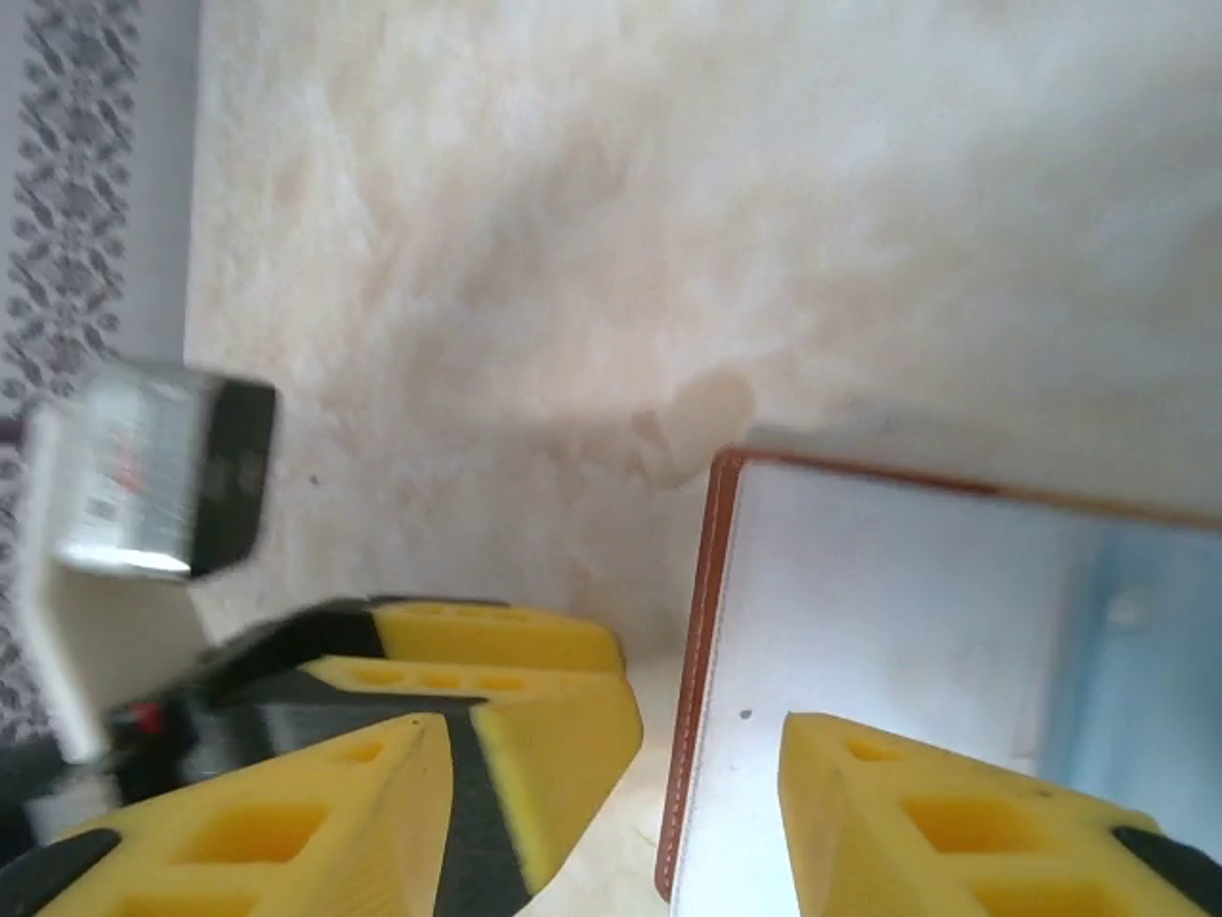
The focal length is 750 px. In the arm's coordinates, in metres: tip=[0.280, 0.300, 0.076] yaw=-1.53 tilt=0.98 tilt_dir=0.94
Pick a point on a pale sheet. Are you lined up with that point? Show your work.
Pale sheet: at (881, 610)
Spot straight below the gripper: (904, 676)
Offset right in the image ≈ -0.005 m
Offset up in the image ≈ 0.012 m
Image right, in the arm's axes = (cos(yaw), sin(yaw)) = (cos(-1.53), sin(-1.53)) = (0.041, -0.999)
Image up, in the arm's axes = (-sin(yaw), cos(yaw)) = (0.999, 0.041)
Move = offset right × image right + offset up × image up = -0.005 × (0.041, -0.999) + 0.012 × (0.999, 0.041) = (0.012, 0.005) m
Target = tip + move = (0.280, 0.300) + (0.012, 0.005) = (0.292, 0.305) m
Distance to move = √(0.012² + 0.005²) = 0.013 m
Lined up (within 0.02 m)? 0.013 < 0.02, so yes
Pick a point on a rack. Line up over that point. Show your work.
Rack: at (144, 476)
Spot straight below the gripper: (904, 676)
Offset right in the image ≈ -0.095 m
Offset up in the image ≈ 0.039 m
Image right, in the arm's axes = (cos(yaw), sin(yaw)) = (cos(-1.53), sin(-1.53)) = (0.041, -0.999)
Image up, in the arm's axes = (-sin(yaw), cos(yaw)) = (0.999, 0.041)
Move = offset right × image right + offset up × image up = -0.095 × (0.041, -0.999) + 0.039 × (0.999, 0.041) = (0.035, 0.097) m
Target = tip + move = (0.280, 0.300) + (0.035, 0.097) = (0.315, 0.397) m
Distance to move = √(0.035² + 0.097²) = 0.103 m
Lined up before the move (within 0.02 m)? 0.103 ≥ 0.02, so no
